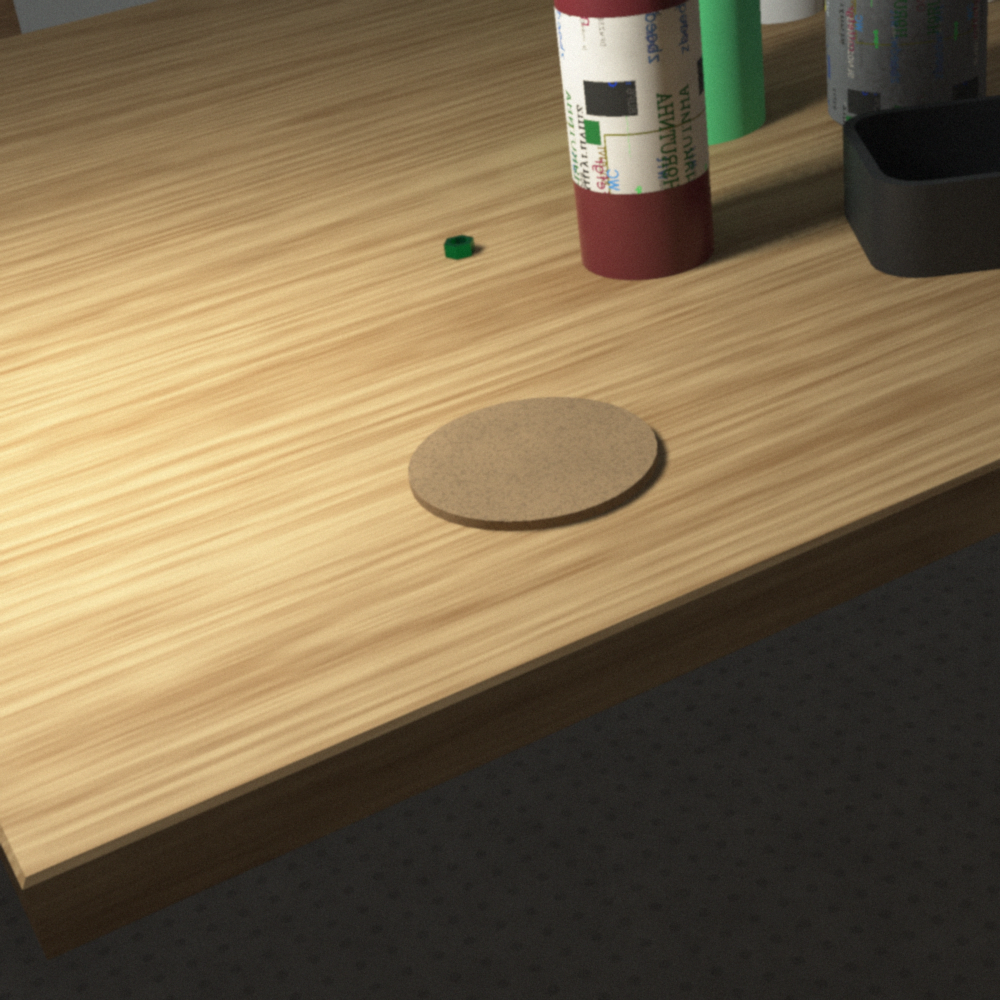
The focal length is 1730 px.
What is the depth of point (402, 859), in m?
1.861
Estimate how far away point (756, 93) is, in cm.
89.4
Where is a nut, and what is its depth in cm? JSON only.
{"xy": [459, 247], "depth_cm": 79.6}
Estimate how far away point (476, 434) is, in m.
0.641
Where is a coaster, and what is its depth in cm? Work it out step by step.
Position in the image: (533, 464)
Edges: (409, 481), (656, 446)
Size in the image = sqrt((656 - 409)^2 + (481 - 446)^2) = 249 px
Actual size ≈ 8.9 cm
Distance from the camera = focal length * actual size / size in the image = 1730 * 8.9 / 249 = 61.8 cm
